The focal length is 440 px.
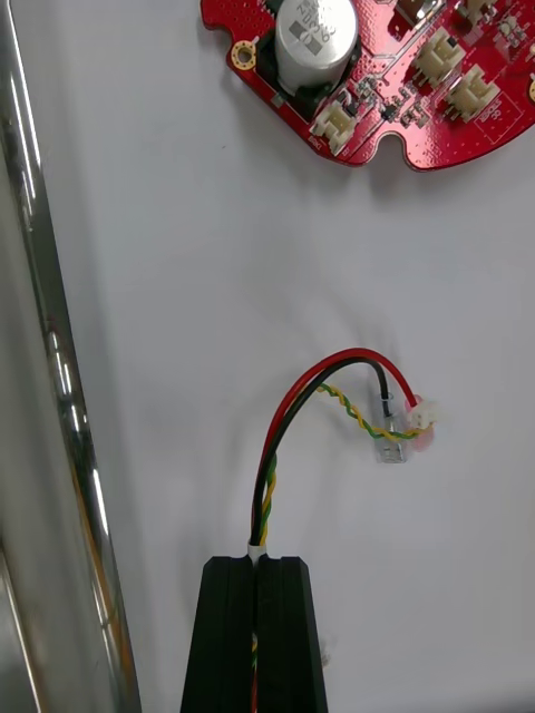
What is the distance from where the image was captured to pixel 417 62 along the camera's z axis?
0.315ft

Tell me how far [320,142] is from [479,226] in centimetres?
5.3

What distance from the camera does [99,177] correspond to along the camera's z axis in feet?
0.349

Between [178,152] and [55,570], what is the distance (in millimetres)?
112

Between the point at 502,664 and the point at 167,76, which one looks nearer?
the point at 167,76

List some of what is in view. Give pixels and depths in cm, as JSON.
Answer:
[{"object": "metal tray", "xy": [50, 402], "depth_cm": 11.5}, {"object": "round red circuit board", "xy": [378, 67], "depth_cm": 9.8}]

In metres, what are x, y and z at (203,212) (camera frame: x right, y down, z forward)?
(-0.014, -0.036, 0.111)

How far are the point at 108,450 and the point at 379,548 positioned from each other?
91 millimetres

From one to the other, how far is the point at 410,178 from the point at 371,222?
15 mm

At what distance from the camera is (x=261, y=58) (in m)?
0.095

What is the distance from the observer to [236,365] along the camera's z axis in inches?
4.81

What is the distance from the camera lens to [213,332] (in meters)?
0.119

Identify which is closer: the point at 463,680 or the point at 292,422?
the point at 292,422

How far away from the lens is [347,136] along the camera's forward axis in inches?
3.75

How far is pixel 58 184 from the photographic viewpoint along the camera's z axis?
106 millimetres

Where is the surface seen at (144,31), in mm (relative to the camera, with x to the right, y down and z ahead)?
(-26, -75, 100)

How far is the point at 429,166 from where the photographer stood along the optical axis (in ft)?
0.334

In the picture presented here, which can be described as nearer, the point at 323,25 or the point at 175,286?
the point at 323,25
